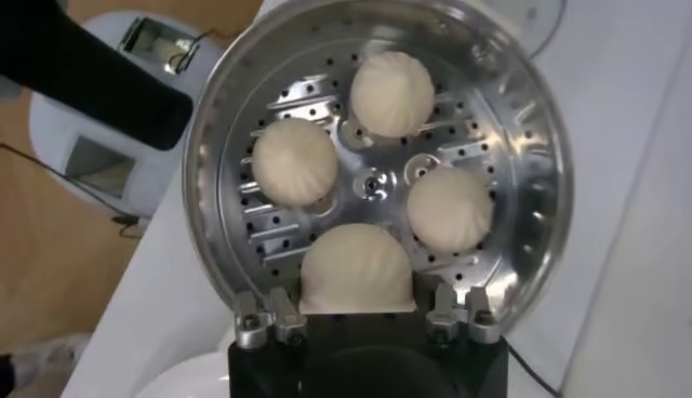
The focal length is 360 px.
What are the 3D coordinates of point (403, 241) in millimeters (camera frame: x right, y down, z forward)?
(52, 34, 337)

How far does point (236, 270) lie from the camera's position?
0.30m

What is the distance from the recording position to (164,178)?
95.5 cm

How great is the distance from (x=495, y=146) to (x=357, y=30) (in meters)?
0.17

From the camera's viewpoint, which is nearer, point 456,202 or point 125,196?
point 456,202

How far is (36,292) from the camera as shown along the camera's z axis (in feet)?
3.69

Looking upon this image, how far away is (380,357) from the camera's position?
133 mm

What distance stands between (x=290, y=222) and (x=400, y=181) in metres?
0.11

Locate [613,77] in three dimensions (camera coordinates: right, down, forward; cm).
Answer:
(39.8, -19.2, 52.9)

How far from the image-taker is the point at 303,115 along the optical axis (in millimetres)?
338

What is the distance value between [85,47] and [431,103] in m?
0.74

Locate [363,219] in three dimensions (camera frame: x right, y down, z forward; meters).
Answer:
(0.014, 0.013, 0.337)

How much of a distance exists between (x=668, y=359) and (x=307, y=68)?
0.59 m

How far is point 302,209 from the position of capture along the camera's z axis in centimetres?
33.4

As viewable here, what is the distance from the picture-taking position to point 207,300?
18.19 inches

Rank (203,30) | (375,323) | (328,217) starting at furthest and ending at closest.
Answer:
(203,30)
(328,217)
(375,323)

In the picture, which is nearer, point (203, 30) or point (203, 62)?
point (203, 62)

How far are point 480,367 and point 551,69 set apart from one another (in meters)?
0.54

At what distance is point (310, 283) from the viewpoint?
0.789ft

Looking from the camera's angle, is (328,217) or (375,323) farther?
(328,217)

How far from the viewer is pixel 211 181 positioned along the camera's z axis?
0.30 metres

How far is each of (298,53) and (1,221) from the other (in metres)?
1.36

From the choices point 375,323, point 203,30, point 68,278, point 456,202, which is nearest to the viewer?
point 375,323
